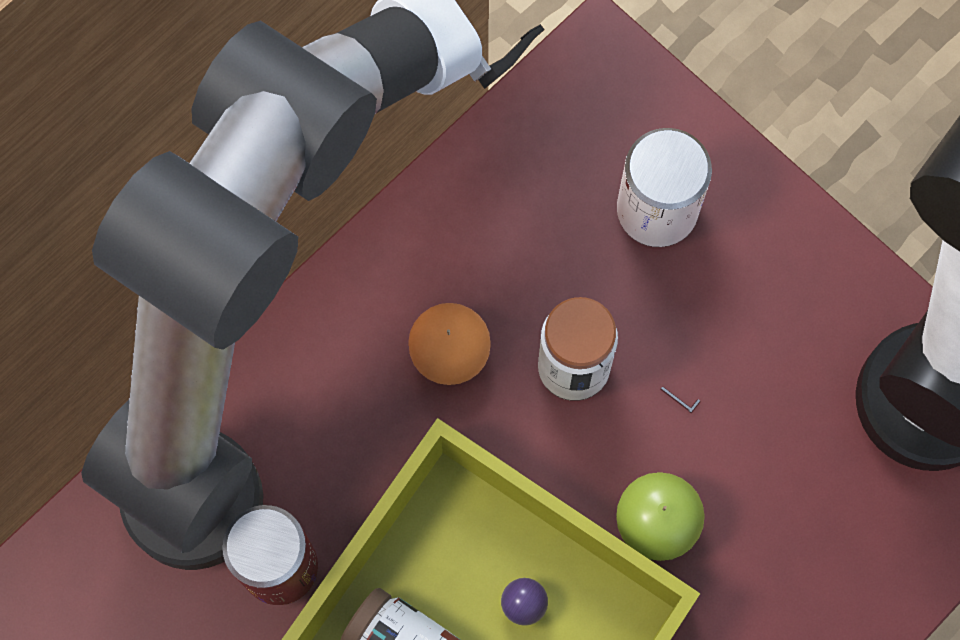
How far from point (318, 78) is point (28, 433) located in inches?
30.14

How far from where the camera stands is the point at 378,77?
135.0 cm

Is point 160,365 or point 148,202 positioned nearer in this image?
point 148,202

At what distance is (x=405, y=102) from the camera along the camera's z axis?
2.049 meters

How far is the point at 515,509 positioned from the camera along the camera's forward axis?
62.26 inches

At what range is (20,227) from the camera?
153.3cm

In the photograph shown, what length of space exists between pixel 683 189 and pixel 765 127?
2.936ft

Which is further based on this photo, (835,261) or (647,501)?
(835,261)

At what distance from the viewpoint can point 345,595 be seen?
156.2 cm

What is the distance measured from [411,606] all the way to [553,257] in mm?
343

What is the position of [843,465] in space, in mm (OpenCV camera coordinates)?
(317, 127, 1594)

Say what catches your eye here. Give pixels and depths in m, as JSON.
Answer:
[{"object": "ball", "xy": [524, 601], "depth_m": 1.520}, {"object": "jar", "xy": [577, 348], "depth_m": 1.499}]

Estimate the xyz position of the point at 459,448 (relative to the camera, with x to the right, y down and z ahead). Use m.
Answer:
(-0.017, 0.107, 1.525)

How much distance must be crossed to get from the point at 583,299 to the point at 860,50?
1.073 meters

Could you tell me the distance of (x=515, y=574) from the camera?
1.566 meters

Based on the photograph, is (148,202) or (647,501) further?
(647,501)

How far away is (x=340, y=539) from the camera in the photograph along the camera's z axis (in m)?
1.578

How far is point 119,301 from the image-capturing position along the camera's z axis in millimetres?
1828
